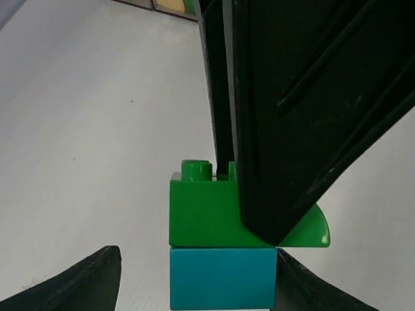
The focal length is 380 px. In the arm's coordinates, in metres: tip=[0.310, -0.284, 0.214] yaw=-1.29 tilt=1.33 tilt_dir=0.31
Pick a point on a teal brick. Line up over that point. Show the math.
Teal brick: pixel (220, 277)
Spot straight below the gripper: (190, 255)
Offset right in the picture ≈ 0.014 m
Offset up in the picture ≈ -0.019 m
Picture right, in the arm's axes = (cos(yaw), sin(yaw)) = (cos(-1.29), sin(-1.29)) = (0.277, -0.961)
Picture up, in the arm's axes = (-sin(yaw), cos(yaw)) = (0.961, 0.277)
Move = offset right * picture right + offset up * picture up = 0.014 * (0.277, -0.961) + (-0.019) * (0.961, 0.277) = (-0.014, -0.019) m
New position = tip + move = (0.310, -0.284) + (-0.014, -0.019) = (0.296, -0.303) m
Length of the move = sqrt((-0.014)^2 + (-0.019)^2) = 0.024 m
Lined up before moving (within 0.02 m)? 0.024 >= 0.02, so no
